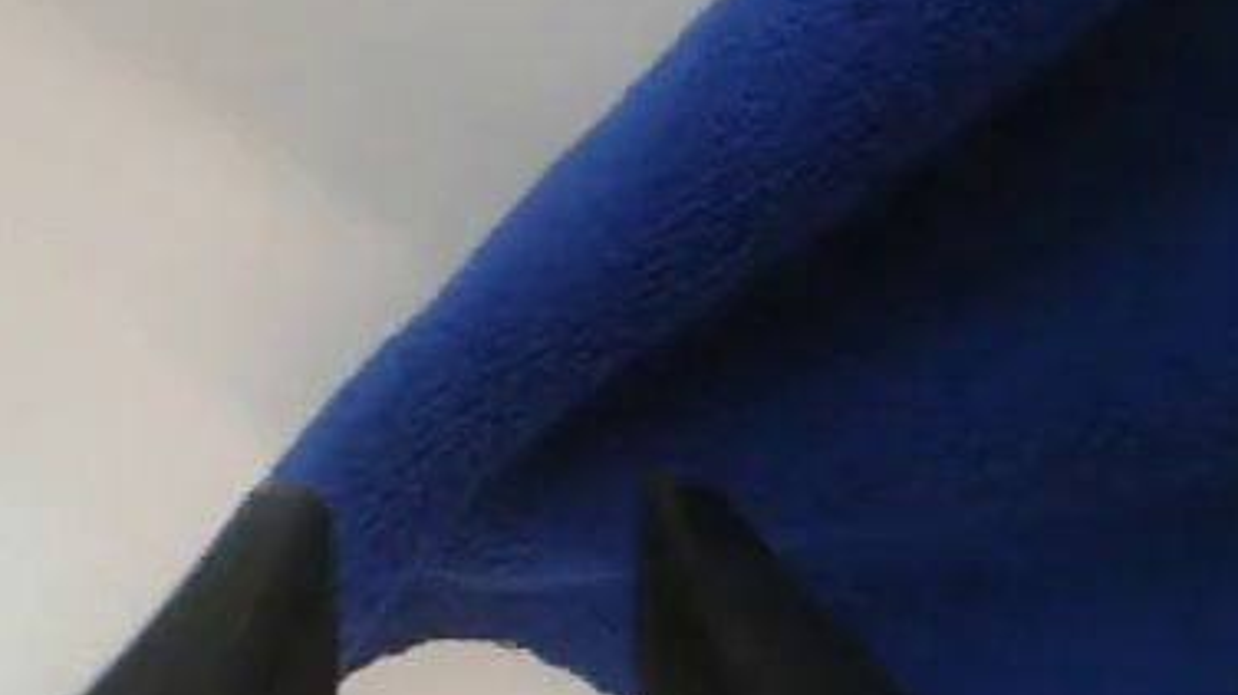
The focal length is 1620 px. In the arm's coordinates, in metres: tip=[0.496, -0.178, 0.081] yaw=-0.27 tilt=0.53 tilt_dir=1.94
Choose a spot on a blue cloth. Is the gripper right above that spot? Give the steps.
Blue cloth: at (1045, 242)
Where the gripper would land: (561, 552)
Offset right in the image ≈ 0.039 m
Offset up in the image ≈ 0.027 m
Image right, in the arm's axes = (cos(yaw), sin(yaw)) = (cos(-0.27), sin(-0.27)) = (0.964, -0.267)
Image up, in the arm's axes = (-sin(yaw), cos(yaw)) = (0.267, 0.964)
Move = offset right * image right + offset up * image up = 0.039 * (0.964, -0.267) + 0.027 * (0.267, 0.964) = (0.045, 0.016) m
Target = tip + move = (0.496, -0.178) + (0.045, 0.016) = (0.541, -0.162) m
Length of the move = sqrt(0.045^2 + 0.016^2) = 0.048 m
Lined up (within 0.02 m)? 0.048 >= 0.02, so no
